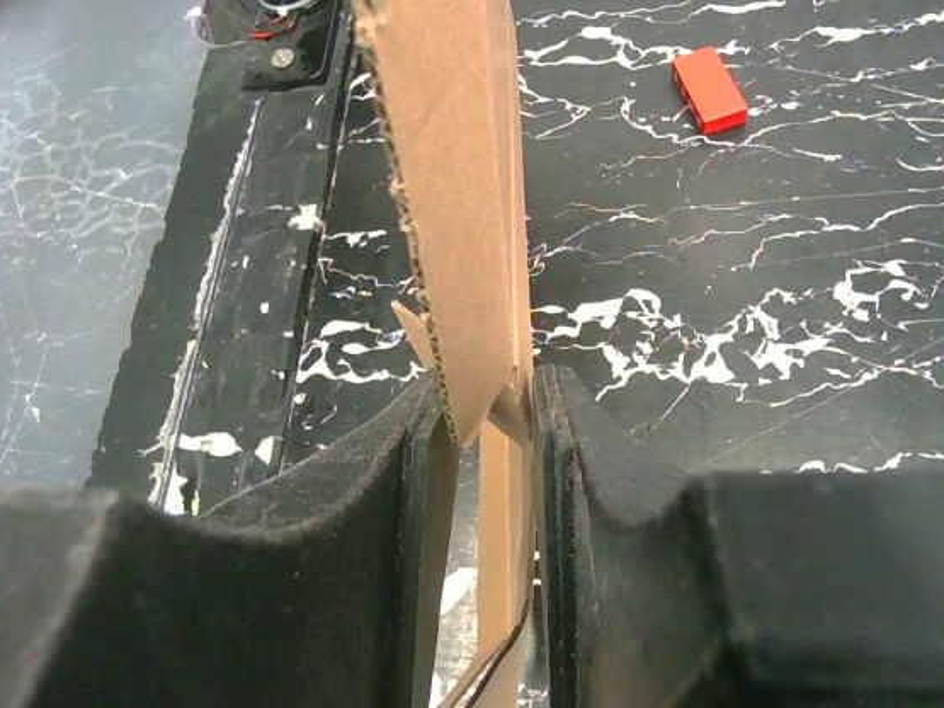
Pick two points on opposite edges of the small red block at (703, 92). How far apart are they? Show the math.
Real size ≈ 3.1 cm
Opposite edges: (687, 101), (731, 79)
Size in the image = √((731 − 687)² + (101 − 79)²) = 49 px
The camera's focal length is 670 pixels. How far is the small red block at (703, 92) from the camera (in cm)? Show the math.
Distance from the camera = focal length × real size ÷ size in the image = 670 × 3.1 ÷ 49 = 42.4 cm
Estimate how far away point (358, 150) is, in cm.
46.8
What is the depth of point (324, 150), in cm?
47.9
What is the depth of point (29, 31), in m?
0.618
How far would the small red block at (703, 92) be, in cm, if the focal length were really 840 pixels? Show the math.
Distance from the camera = focal length × real size ÷ size in the image = 840 × 3.1 ÷ 49 = 53.1 cm
